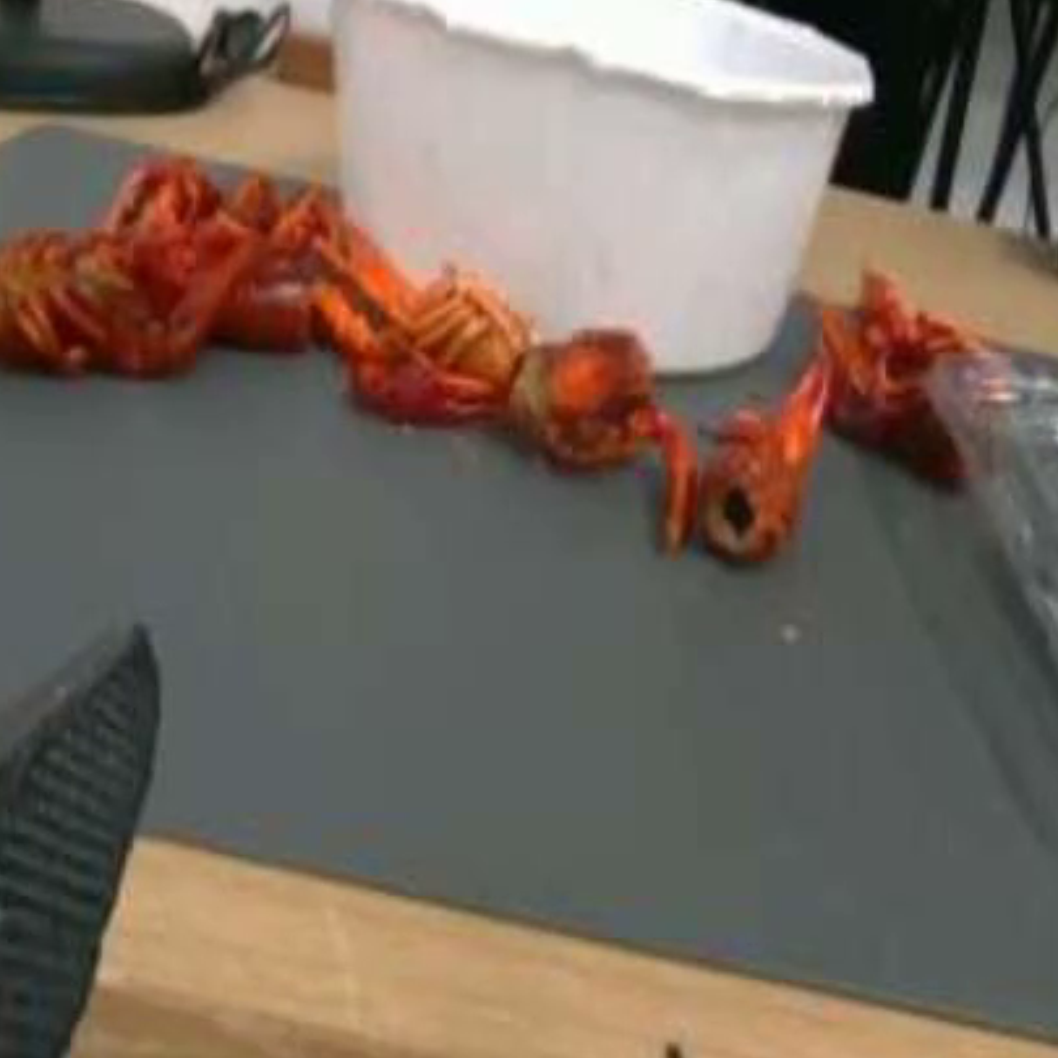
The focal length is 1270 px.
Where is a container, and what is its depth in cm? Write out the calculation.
Location: (586, 137)
Opposite edges: (338, 78), (811, 219)
Apparent size = √((811 - 338)² + (219 - 78)²) = 494 px
Physical size ≈ 18.5 cm
Depth = focal length · physical size / apparent size = 1270 · 18.5 / 494 = 47.6 cm
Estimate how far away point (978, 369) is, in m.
0.44
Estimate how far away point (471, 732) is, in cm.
28.9
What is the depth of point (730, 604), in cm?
35.5
